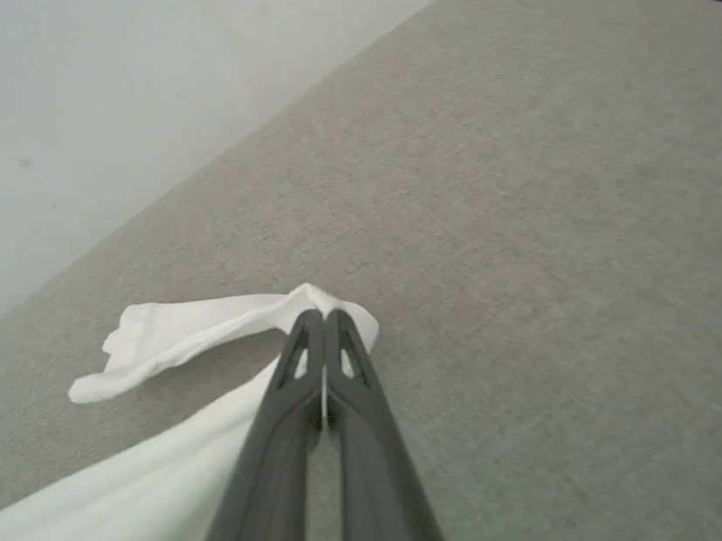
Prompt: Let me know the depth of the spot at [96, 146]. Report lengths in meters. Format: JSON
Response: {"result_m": 0.399}

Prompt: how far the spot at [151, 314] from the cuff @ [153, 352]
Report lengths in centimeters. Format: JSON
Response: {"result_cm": 2.7}

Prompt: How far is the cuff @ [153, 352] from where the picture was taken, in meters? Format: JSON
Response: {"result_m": 0.192}

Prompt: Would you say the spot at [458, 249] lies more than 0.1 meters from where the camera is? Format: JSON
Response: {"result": true}

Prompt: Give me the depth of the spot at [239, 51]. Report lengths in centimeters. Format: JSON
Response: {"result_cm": 40.7}

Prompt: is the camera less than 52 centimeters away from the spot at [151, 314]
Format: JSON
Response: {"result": true}

